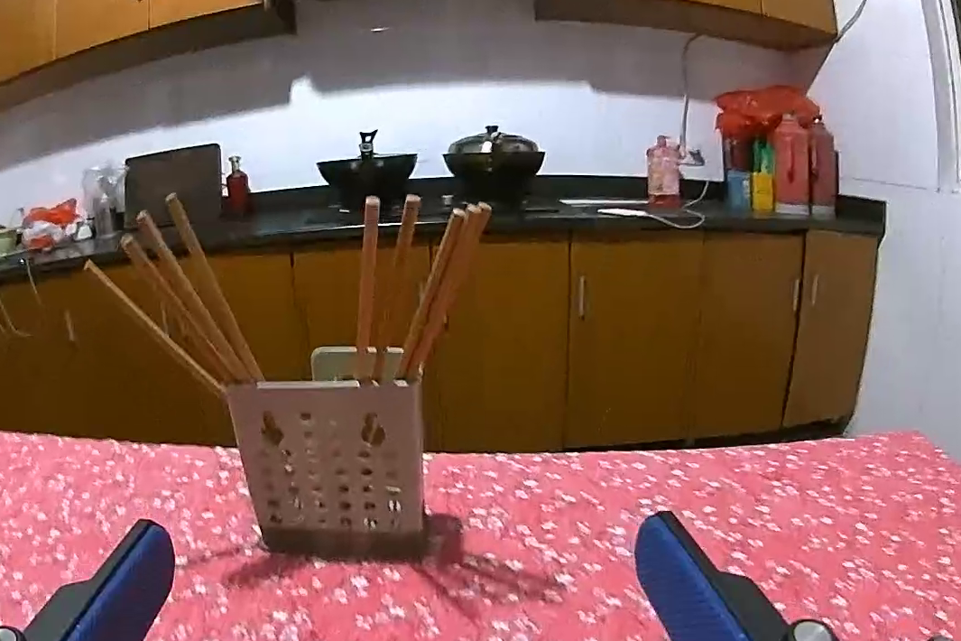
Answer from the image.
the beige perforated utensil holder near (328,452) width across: 0.129m
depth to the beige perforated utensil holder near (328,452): 0.371m
